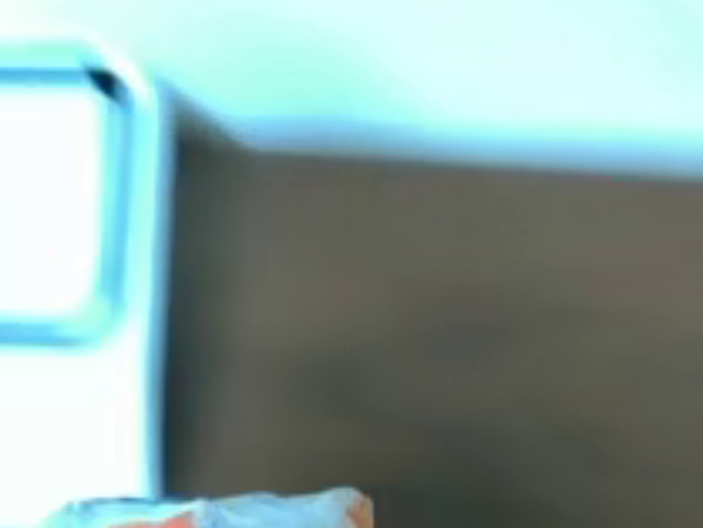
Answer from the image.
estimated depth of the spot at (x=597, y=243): 0.40 m
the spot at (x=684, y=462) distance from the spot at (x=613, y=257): 0.08 m
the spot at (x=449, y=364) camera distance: 0.36 m
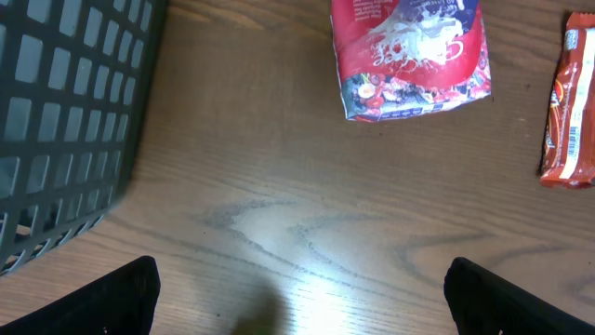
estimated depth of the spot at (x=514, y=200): 0.33 m
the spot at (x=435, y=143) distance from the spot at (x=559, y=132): 0.12 m
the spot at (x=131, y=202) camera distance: 0.35 m
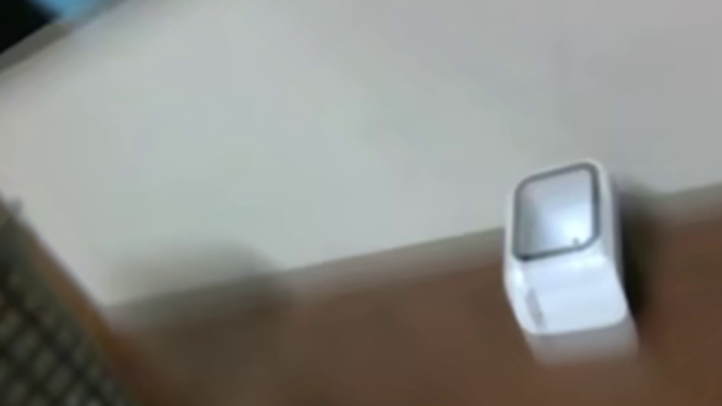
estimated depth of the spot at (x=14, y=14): 0.88 m
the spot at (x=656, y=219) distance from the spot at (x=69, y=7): 0.66 m
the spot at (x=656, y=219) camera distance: 0.61 m
